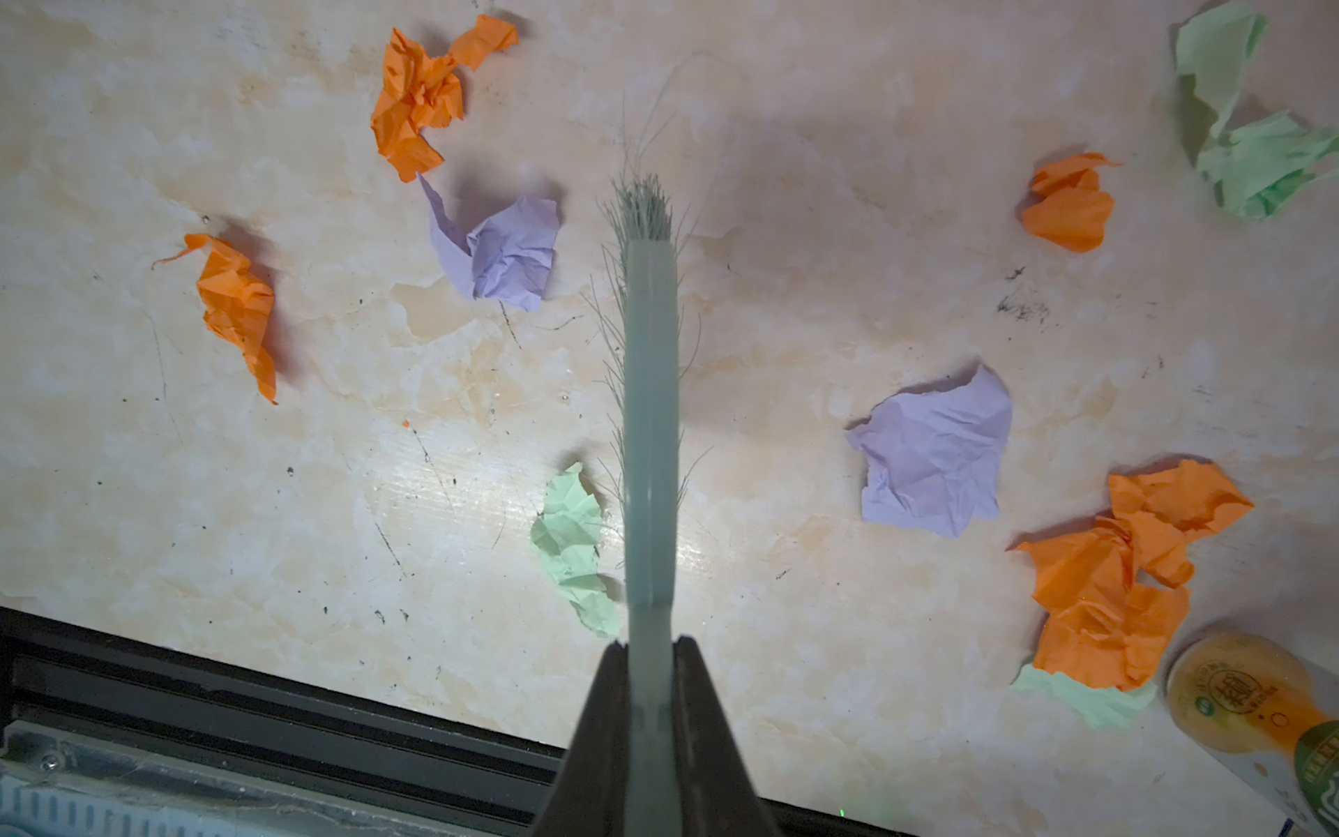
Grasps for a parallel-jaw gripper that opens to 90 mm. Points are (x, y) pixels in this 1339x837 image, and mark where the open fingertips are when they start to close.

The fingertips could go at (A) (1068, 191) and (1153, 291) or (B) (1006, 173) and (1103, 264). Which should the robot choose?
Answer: B

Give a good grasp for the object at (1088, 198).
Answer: [[1056, 305], [1072, 100]]

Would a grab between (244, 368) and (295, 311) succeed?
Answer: Yes

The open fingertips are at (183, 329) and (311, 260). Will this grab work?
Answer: Yes

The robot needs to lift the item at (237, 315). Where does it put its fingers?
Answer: [[204, 365], [288, 224]]

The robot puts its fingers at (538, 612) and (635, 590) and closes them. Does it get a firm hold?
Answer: Yes

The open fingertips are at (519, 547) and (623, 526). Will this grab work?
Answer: Yes

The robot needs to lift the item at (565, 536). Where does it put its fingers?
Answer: [[513, 548], [628, 537]]

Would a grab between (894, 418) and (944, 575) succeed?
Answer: No

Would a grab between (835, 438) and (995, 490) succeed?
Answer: Yes

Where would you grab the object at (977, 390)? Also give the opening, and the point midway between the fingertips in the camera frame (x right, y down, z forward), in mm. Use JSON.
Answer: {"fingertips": [[925, 376], [948, 541]], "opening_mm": 86, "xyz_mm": [150, 31, 245]}

